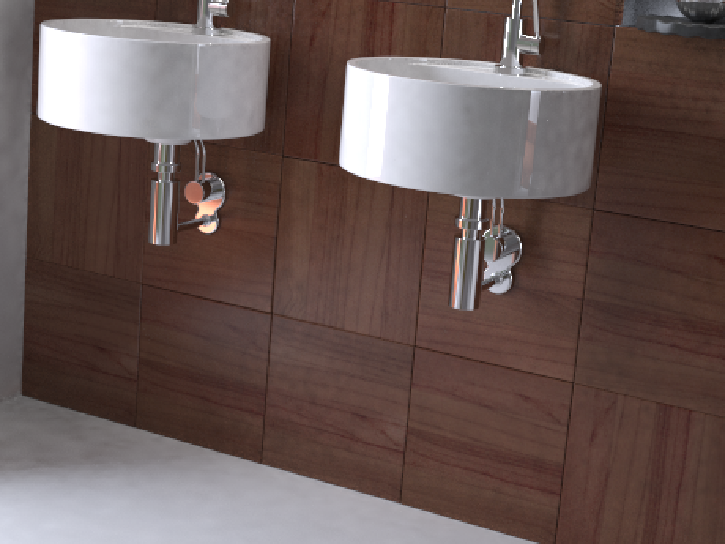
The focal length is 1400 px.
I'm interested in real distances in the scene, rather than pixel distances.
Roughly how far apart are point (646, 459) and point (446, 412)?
15.2 inches

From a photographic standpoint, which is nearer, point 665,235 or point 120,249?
point 665,235

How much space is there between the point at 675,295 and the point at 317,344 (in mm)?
723

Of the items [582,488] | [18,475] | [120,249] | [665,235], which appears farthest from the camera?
[120,249]

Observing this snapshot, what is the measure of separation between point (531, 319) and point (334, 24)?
658 millimetres

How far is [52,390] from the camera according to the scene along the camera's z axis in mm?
3086

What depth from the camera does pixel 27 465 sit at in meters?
2.76

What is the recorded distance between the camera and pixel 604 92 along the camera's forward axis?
238cm

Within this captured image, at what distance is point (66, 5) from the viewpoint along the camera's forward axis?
288 centimetres

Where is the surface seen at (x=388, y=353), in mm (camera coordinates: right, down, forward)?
(50, 155, 2673)

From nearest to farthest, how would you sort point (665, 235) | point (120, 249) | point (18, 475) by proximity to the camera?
point (665, 235)
point (18, 475)
point (120, 249)

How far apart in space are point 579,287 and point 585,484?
1.18 ft

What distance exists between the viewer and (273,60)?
2.67m

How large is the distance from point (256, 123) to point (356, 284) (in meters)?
0.38

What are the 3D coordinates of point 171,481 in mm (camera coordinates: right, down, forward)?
(-372, 406, 2738)

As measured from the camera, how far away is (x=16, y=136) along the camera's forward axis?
9.69 feet

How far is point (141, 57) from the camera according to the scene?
2.34 metres

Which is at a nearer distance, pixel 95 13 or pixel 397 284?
pixel 397 284

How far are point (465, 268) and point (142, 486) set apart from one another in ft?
2.64

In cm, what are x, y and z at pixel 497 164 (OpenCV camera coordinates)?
(20, -16, 209)

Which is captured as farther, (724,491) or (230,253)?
(230,253)

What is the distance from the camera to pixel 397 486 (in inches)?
107

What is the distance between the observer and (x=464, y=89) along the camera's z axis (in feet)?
6.77
